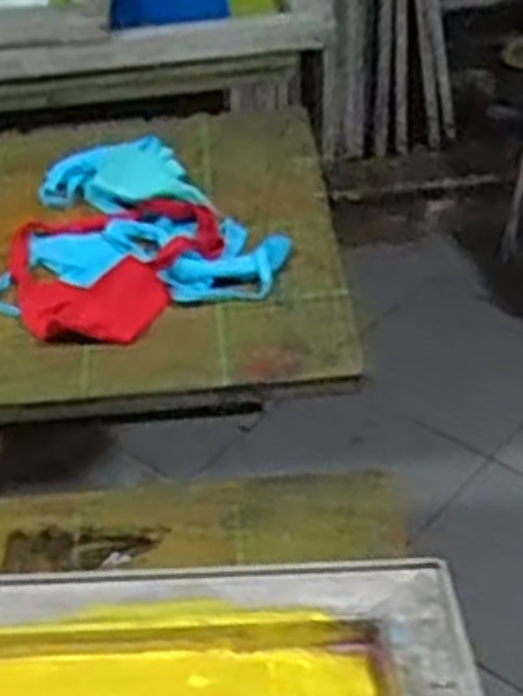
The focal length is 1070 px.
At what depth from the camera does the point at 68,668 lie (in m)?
0.534

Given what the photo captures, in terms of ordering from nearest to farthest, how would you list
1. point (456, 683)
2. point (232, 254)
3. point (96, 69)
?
point (456, 683)
point (232, 254)
point (96, 69)

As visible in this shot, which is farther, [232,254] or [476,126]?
[476,126]

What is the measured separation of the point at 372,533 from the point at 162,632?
0.160 meters

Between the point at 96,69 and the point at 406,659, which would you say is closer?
the point at 406,659

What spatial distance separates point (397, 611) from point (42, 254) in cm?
45.8

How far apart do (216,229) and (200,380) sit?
0.535 ft

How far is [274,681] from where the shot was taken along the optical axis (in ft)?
1.800

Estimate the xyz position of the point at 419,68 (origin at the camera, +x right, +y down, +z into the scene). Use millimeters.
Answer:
(334, -594, 2464)

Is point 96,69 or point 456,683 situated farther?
point 96,69

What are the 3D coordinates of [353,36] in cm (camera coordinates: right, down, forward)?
(18.3, -63.0, 233.5)

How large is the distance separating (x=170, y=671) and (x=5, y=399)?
0.276 m

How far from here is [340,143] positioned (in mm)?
2428

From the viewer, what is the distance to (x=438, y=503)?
1806 mm

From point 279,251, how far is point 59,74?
15.97 inches

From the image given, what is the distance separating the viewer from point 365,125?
2429mm

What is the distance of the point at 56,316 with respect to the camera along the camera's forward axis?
791 millimetres

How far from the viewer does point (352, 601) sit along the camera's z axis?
0.561 m

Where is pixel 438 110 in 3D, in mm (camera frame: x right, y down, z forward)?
(386, -519, 2530)

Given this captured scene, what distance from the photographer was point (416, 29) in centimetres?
244.0

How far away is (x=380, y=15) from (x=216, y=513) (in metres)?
1.907

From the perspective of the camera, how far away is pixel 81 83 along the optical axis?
3.727 ft

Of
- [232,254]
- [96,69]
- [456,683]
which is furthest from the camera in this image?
[96,69]
